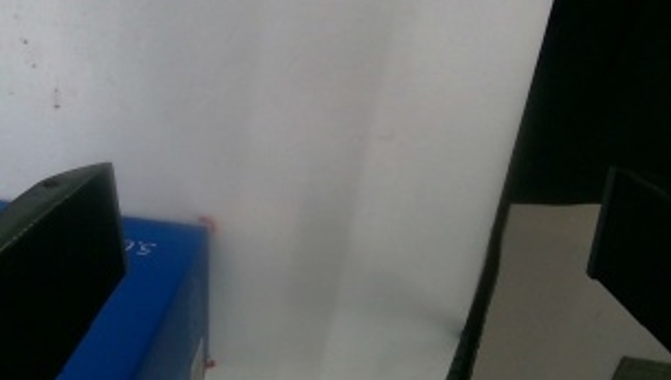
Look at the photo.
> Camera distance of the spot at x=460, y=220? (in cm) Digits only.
24
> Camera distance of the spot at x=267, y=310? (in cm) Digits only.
26
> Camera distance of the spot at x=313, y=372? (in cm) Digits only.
28
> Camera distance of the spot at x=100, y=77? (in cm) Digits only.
21
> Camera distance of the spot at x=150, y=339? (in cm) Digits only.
17
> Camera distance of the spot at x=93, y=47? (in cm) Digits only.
21
